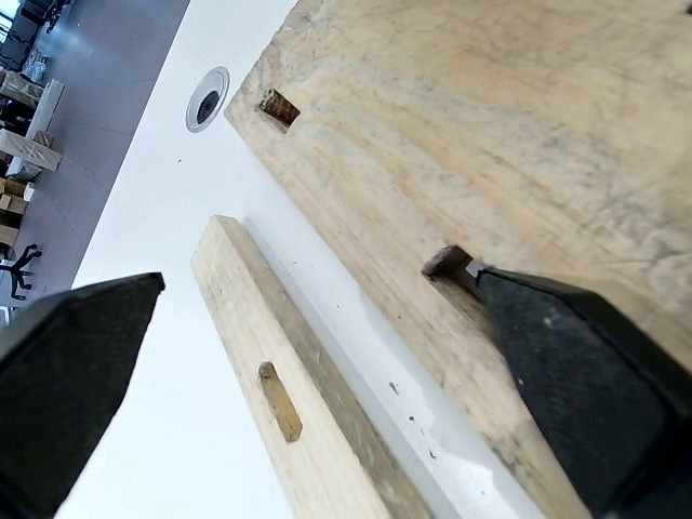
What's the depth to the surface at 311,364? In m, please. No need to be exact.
Somewhere near 0.13 m.
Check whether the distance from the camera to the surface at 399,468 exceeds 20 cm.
No.
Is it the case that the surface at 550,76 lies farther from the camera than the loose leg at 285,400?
No.
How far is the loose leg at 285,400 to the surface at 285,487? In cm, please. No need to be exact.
~3 cm
